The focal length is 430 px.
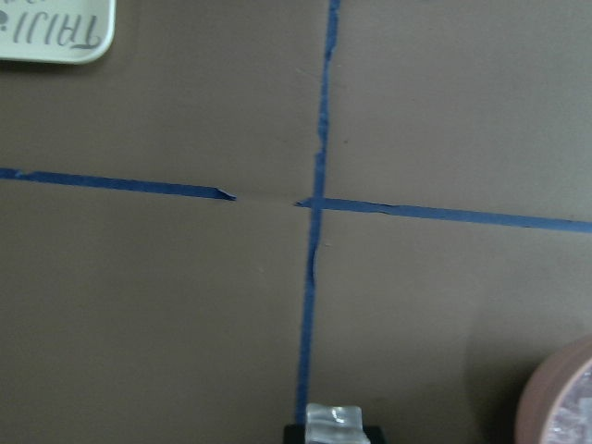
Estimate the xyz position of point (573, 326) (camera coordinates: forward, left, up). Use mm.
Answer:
(386, -251, -96)

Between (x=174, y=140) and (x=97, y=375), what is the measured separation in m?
0.222

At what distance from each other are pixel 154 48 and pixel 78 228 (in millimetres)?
177

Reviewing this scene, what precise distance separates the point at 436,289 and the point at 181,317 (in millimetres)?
231

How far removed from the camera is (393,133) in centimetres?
38.9

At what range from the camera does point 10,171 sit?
0.385m

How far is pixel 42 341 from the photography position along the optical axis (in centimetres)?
38.3

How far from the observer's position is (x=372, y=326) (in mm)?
386

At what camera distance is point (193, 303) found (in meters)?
0.385

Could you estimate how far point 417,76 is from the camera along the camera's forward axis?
390 millimetres

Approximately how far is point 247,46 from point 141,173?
0.150 metres

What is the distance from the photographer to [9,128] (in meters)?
0.386

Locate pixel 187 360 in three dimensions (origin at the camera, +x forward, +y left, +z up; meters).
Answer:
(0.383, 0.098, -0.125)

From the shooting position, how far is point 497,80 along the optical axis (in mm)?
391

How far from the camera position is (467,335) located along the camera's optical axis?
386 millimetres

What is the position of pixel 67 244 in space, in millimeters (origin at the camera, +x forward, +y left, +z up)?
(384, 206, -22)

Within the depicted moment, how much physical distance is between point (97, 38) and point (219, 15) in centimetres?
11.2

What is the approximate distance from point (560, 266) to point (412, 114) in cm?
19.3
